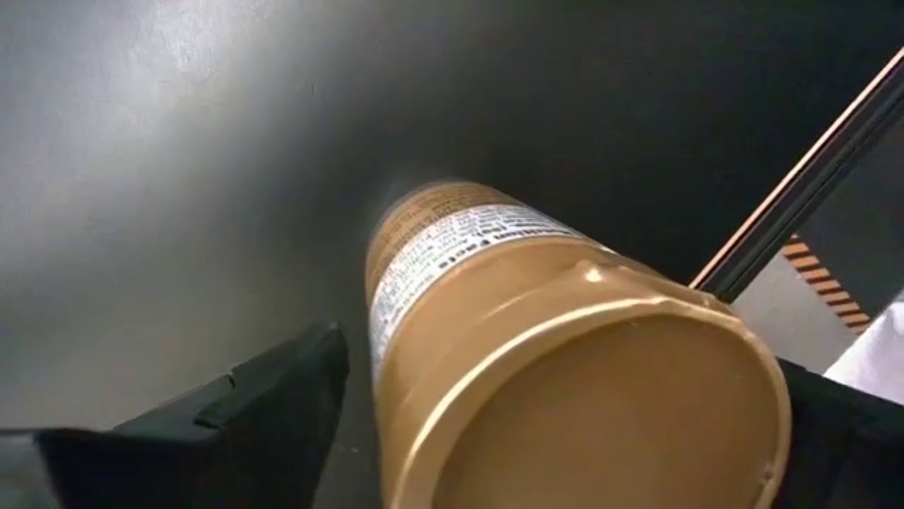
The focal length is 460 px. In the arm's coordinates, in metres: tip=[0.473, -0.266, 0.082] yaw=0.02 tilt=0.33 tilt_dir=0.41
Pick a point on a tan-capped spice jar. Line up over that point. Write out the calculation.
Tan-capped spice jar: pixel (567, 352)
Where the gripper would land: (498, 338)
Offset right in the image ≈ -0.012 m, after correcting for the viewing angle (in raw pixels, the point is right of the landing spot)
Offset up in the image ≈ 0.019 m, after correcting for the viewing angle (in raw pixels, the point is below the landing spot)
Image right, in the arm's axes = (cos(yaw), sin(yaw)) = (cos(0.02), sin(0.02)) = (1.000, 0.020)
Image up, in the arm's axes = (-sin(yaw), cos(yaw)) = (-0.020, 1.000)
Move = offset right × image right + offset up × image up = -0.012 × (1.000, 0.020) + 0.019 × (-0.020, 1.000) = (-0.012, 0.019) m
Target = tip + move = (0.473, -0.266) + (-0.012, 0.019) = (0.461, -0.247) m
Distance to move = √((-0.012)² + 0.019²) = 0.022 m
Lined up before the move (within 0.02 m)? 0.022 ≥ 0.02, so no
